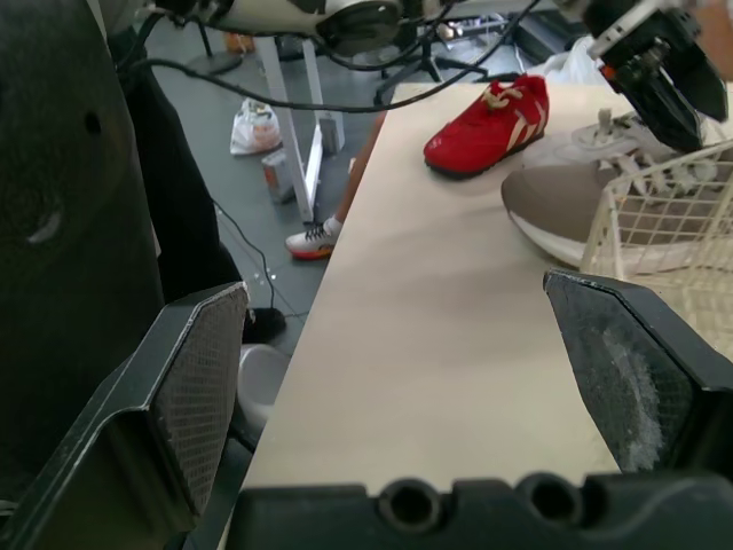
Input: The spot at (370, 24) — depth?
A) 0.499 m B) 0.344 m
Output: B)
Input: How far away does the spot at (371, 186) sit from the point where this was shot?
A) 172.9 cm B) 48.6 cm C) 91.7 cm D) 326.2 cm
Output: B)
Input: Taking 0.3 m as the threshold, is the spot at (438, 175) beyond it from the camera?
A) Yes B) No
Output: A)
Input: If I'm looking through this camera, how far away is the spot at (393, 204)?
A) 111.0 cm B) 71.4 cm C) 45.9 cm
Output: C)
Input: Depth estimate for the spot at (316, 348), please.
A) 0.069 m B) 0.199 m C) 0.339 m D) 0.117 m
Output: C)
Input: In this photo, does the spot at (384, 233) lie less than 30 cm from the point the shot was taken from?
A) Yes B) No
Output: B)
